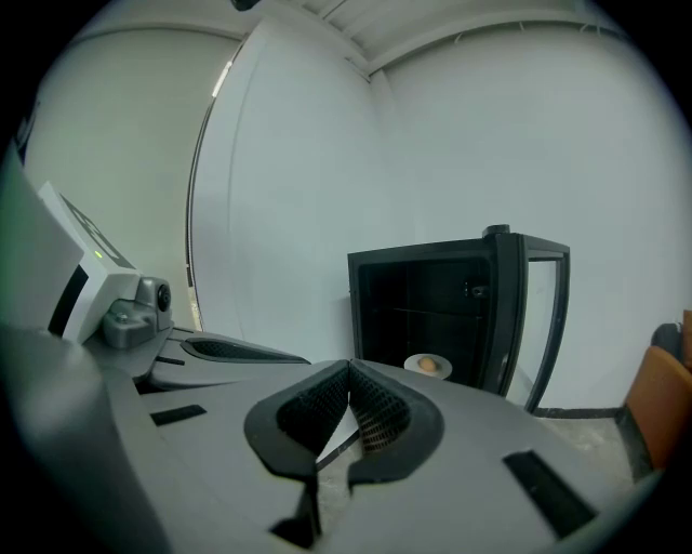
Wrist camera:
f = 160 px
the spot at pixel [263, 290] camera range:
47.5 cm
the spot at pixel [335, 143] camera distance:
66.6 cm
the spot at pixel [335, 239] range from camera:
67.5 cm
the spot at pixel [399, 128] depth:
90.2 cm
the spot at pixel [335, 239] distance from the spot at pixel [263, 290]:
35.4 cm
line length the spot at pixel [214, 231] to the spot at pixel [335, 143]:
67.8 cm
the spot at pixel [204, 272] observed depth:
35.5 cm
viewer distance to the spot at pixel [252, 339]:
44.7 cm
